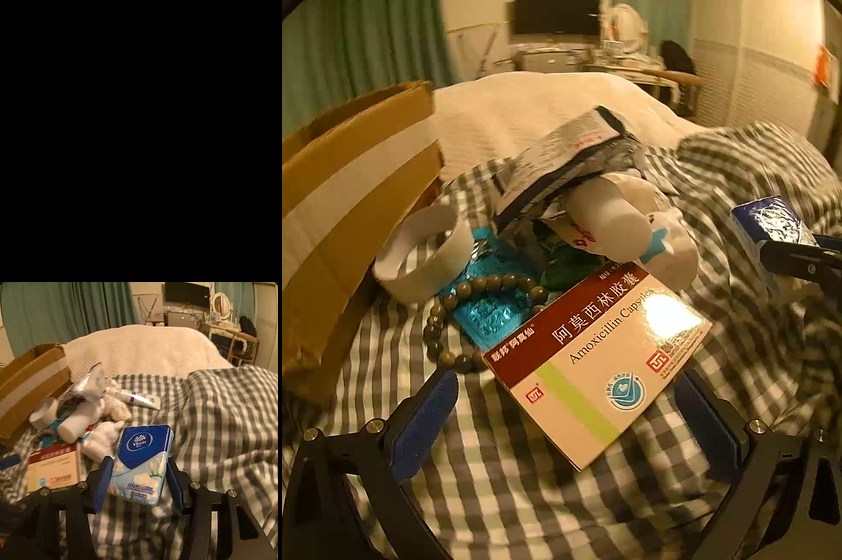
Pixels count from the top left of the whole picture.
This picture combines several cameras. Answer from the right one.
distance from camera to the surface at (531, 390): 11.2 cm
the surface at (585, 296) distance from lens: 14.3 cm
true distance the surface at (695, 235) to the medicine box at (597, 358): 16.2 cm
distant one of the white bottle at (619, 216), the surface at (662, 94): the surface at (662, 94)
